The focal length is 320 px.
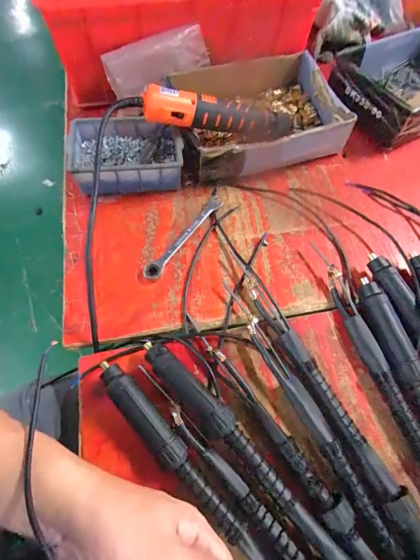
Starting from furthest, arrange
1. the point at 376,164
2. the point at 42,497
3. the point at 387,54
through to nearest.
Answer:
the point at 387,54 > the point at 376,164 > the point at 42,497

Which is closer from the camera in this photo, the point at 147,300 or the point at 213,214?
the point at 147,300

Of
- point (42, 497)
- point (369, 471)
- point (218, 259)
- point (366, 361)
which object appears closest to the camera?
point (42, 497)

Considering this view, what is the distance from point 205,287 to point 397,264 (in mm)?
256

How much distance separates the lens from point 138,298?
0.382 meters

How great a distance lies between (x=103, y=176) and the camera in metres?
0.409

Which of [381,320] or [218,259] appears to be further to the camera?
[218,259]

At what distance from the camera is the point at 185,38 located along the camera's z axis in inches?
17.90

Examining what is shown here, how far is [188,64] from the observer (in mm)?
479

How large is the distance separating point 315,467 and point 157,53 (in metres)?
0.551

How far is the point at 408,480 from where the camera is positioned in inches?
12.12

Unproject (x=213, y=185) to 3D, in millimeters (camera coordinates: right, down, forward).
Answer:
(5, -136, 457)

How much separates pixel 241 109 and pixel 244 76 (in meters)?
0.122

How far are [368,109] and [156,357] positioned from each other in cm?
50.4

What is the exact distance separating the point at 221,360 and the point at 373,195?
33.9cm

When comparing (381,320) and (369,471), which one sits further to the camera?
(381,320)

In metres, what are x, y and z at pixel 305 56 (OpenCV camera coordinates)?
(0.151, -0.356, 0.505)

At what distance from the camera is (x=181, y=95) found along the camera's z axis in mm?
397

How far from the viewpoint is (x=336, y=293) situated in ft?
1.273

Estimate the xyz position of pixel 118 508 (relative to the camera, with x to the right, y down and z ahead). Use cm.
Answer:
(-6.2, 15.6, 21.6)

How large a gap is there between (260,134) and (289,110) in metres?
0.107

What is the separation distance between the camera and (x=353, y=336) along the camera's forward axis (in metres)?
0.354

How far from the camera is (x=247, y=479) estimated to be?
11.11 inches
